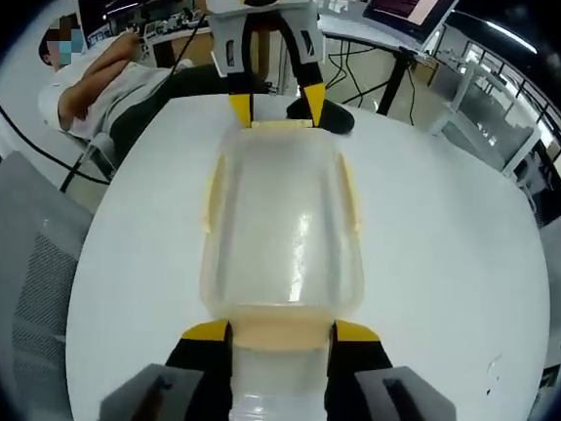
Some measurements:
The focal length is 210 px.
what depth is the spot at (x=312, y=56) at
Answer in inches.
5.8 inches
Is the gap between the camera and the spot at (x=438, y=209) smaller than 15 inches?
yes
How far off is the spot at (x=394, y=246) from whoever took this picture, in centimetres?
19.3 centimetres
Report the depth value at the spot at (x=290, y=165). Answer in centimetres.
17.8 centimetres
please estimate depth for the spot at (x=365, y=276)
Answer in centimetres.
17.6 centimetres
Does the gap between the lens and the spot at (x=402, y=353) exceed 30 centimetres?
no
